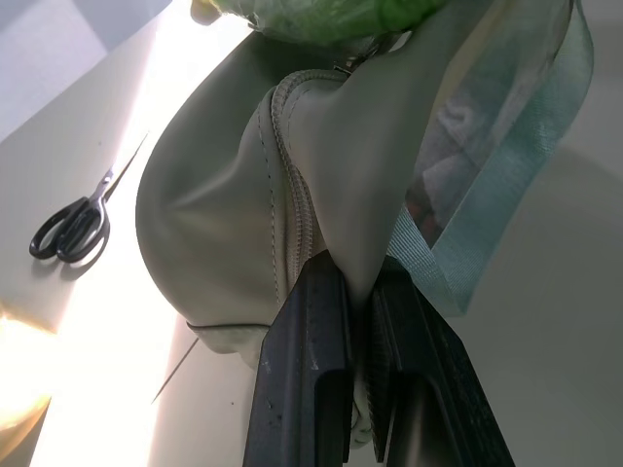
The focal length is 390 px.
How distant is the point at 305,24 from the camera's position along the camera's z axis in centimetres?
9.9

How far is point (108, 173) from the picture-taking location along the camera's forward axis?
1.134 feet

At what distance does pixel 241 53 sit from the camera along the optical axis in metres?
0.13

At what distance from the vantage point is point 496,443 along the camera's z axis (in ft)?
0.18

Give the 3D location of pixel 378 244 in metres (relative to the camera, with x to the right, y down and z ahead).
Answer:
(0.013, 0.002, 0.075)

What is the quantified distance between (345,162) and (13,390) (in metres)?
0.26

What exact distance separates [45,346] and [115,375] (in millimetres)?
53

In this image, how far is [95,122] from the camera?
0.40m

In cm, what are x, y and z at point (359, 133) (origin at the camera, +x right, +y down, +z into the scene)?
(1.0, -2.1, 7.9)

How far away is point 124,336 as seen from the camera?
9.85 inches

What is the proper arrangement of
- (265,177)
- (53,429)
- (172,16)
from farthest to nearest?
(172,16), (53,429), (265,177)

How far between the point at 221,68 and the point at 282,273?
0.240 ft

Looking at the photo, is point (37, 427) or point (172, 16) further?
point (172, 16)

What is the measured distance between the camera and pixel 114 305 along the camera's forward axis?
265mm

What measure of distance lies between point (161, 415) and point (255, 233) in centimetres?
17.1

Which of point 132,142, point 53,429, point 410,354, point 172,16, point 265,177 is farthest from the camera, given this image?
point 172,16

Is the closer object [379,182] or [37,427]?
[379,182]

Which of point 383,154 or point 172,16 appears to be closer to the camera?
point 383,154

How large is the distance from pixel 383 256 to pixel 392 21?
2.04 inches

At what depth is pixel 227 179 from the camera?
10.2cm

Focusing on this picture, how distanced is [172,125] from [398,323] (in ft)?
0.31

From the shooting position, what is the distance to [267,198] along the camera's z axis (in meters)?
0.10

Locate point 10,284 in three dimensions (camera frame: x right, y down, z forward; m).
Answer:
(-0.236, 0.039, 0.296)
